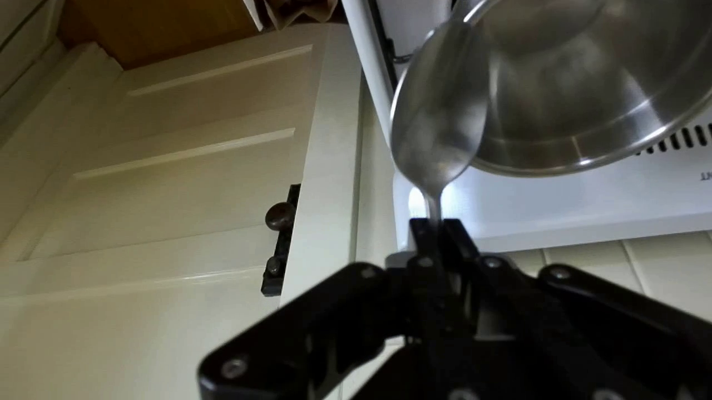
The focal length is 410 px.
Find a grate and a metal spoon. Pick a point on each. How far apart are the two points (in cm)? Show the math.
Grate: at (691, 138), depth ≈ 37.6 cm
Metal spoon: at (438, 111), depth ≈ 16.9 cm
Gap in the image plane ≈ 27.4 cm
Depth gap = 37.6 - 16.9 = 20.7 cm
Distance = √(gap in the image plane² + depth gap²) = √(27.4² + 20.7²) = 34.3 cm
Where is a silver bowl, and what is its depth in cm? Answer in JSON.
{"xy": [599, 61], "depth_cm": 28.2}
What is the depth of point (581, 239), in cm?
39.6
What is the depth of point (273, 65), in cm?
117.8
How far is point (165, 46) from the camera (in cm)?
136.4
